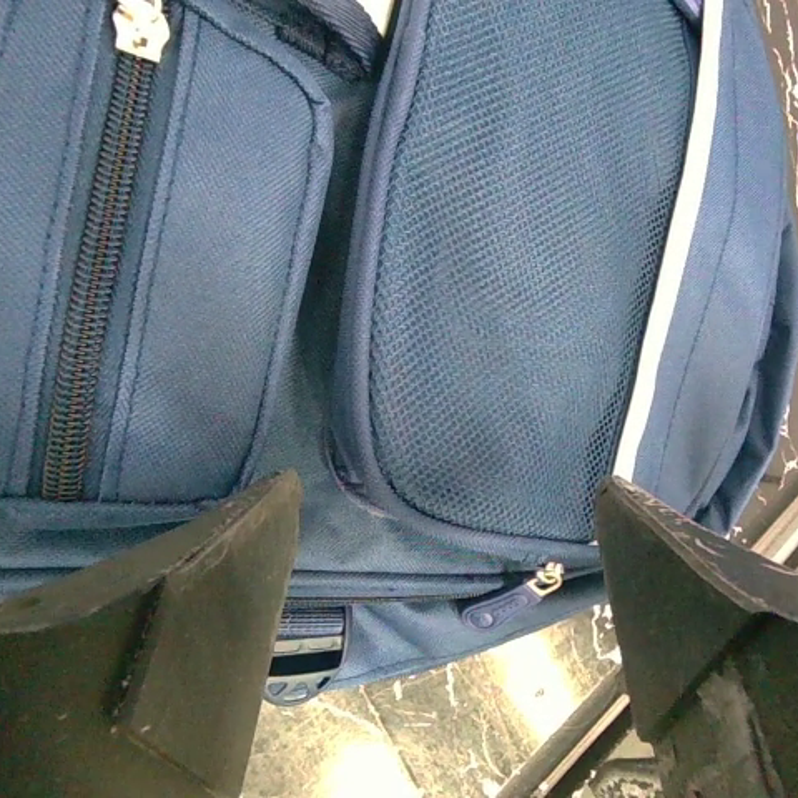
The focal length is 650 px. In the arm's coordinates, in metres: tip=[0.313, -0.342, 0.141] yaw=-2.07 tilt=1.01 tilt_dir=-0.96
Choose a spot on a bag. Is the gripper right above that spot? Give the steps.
Bag: pixel (463, 270)
Spot straight below the gripper: (417, 483)
Gap right in the picture ≈ 0.012 m
Gap up in the picture ≈ 0.053 m
Picture right, in the arm's axes = (cos(yaw), sin(yaw)) = (cos(-2.07), sin(-2.07)) = (-0.479, -0.878)
Picture up, in the arm's axes = (-sin(yaw), cos(yaw)) = (0.878, -0.479)
Move = gap right × picture right + gap up × picture up = 0.012 × (-0.479, -0.878) + 0.053 × (0.878, -0.479) = (0.041, -0.036) m
Goal = tip + move = (0.313, -0.342) + (0.041, -0.036) = (0.354, -0.378) m
Length of the move = √(0.041² + (-0.036)²) = 0.055 m
Lined up (within 0.02 m)? 0.055 ≥ 0.02, so no
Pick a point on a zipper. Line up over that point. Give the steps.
Zipper: pixel (105, 245)
Spot straight below the gripper: (417, 483)
Gap right in the picture ≈ -0.068 m
Gap up in the picture ≈ 0.048 m
Picture right, in the arm's axes = (cos(yaw), sin(yaw)) = (cos(-2.07), sin(-2.07)) = (-0.479, -0.878)
Picture up, in the arm's axes = (-sin(yaw), cos(yaw)) = (0.878, -0.479)
Move = gap right × picture right + gap up × picture up = -0.068 × (-0.479, -0.878) + 0.048 × (0.878, -0.479) = (0.075, 0.037) m
Goal = tip + move = (0.313, -0.342) + (0.075, 0.037) = (0.388, -0.305) m
Length of the move = √(0.075² + 0.037²) = 0.084 m
Lined up to begin with (within 0.02 m)? 0.084 ≥ 0.02, so no
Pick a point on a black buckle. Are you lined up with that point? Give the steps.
Black buckle: pixel (311, 639)
Spot straight below the gripper: (417, 483)
Gap right in the picture ≈ -0.005 m
Gap up in the picture ≈ -0.053 m
Picture right, in the arm's axes = (cos(yaw), sin(yaw)) = (cos(-2.07), sin(-2.07)) = (-0.479, -0.878)
Picture up, in the arm's axes = (-sin(yaw), cos(yaw)) = (0.878, -0.479)
Move = gap right × picture right + gap up × picture up = -0.005 × (-0.479, -0.878) + (-0.053) × (0.878, -0.479) = (-0.044, 0.030) m
Goal = tip + move = (0.313, -0.342) + (-0.044, 0.030) = (0.269, -0.312) m
Length of the move = √((-0.044)² + 0.030²) = 0.053 m
Lined up (within 0.02 m)? 0.053 ≥ 0.02, so no
